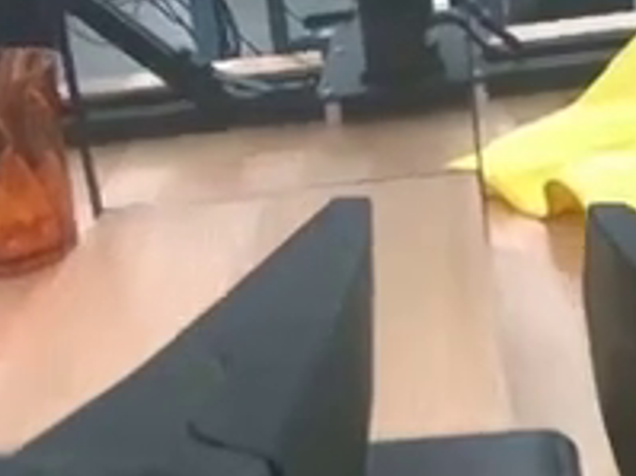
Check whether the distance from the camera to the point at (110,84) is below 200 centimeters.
Yes
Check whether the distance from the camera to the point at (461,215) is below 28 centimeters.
No
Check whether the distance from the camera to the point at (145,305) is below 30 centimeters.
No
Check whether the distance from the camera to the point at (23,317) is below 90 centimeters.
Yes
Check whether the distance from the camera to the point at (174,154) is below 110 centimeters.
Yes
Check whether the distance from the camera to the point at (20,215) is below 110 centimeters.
Yes
